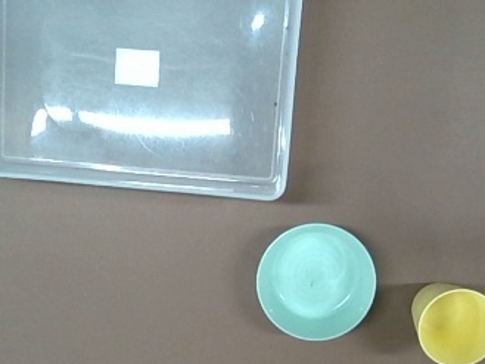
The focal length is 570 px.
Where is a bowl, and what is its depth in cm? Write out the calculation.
Pixel: (314, 282)
Edge pixels: (257, 282), (376, 282)
Apparent span = 376 - 257 = 119 px
Real span ≈ 12.5 cm
Distance from the camera = focal length · real span / apparent span = 570 · 12.5 / 119 = 59.9 cm
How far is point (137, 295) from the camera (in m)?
0.623
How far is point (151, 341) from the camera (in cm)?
63.1
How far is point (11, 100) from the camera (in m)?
0.592
